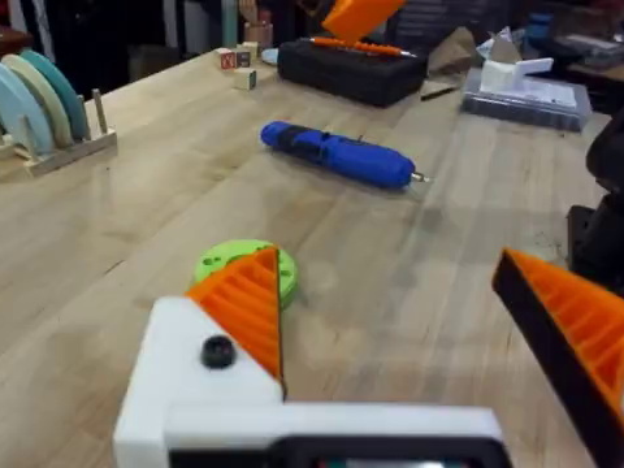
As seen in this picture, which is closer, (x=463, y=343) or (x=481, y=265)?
(x=463, y=343)

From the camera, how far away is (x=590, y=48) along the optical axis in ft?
5.352

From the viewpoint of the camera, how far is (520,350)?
0.389 meters

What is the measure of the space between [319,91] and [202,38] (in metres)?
2.235

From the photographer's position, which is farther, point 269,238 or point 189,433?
point 269,238

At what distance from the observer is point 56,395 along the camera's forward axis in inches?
12.19

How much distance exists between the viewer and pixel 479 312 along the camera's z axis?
42.1 centimetres

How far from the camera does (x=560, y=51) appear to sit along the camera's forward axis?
61.95 inches

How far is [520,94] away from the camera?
2.627 feet

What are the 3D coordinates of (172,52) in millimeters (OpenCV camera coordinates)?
(-742, -961, 2475)

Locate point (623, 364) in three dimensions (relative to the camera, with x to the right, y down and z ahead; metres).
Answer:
(0.093, 0.039, 0.148)

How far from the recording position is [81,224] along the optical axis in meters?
0.468

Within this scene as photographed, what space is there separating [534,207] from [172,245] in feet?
1.389

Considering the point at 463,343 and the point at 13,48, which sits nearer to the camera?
the point at 463,343

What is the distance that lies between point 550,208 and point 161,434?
0.580 metres

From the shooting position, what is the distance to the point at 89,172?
21.82 inches

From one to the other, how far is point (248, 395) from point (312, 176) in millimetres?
493
